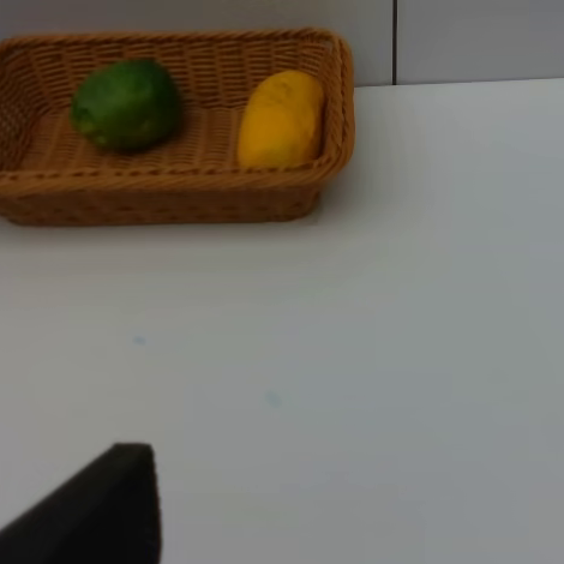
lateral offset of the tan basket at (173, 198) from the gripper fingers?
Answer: left by 14.2 centimetres
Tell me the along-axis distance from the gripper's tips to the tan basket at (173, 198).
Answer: around 38.9 centimetres
